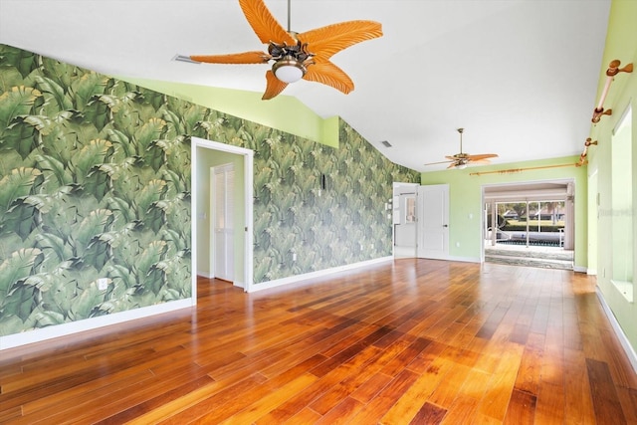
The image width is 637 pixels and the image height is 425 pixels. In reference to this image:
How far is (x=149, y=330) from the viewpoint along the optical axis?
9.31ft

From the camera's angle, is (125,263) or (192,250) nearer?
(125,263)

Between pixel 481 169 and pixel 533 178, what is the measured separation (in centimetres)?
112

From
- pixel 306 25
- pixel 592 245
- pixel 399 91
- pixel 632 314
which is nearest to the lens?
pixel 632 314

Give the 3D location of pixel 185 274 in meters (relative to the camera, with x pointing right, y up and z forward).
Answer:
(-1.65, -0.77, 3.58)

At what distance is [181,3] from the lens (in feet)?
7.35

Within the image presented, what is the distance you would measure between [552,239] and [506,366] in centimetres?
1361

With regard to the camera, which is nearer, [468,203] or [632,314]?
[632,314]

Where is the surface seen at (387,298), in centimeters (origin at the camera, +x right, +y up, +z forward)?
(95, -117, 396)

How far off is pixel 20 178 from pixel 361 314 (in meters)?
3.52

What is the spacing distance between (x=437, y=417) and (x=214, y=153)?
503 centimetres

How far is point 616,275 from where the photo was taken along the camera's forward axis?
3.18 m

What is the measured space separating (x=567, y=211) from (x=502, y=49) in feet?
34.0

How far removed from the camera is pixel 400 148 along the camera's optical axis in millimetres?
6852

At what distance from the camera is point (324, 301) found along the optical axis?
3.84 metres

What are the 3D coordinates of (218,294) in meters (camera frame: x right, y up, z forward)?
(-1.46, -1.19, 4.22)

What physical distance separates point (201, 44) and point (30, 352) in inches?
123

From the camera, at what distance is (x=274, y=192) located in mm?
4660

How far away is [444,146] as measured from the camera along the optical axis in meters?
6.50

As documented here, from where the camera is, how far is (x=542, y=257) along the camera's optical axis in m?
8.38

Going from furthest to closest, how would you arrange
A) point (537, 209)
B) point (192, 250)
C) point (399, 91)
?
point (537, 209), point (399, 91), point (192, 250)

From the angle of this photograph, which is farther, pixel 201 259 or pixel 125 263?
pixel 201 259

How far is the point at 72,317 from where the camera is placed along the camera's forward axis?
2.76 m
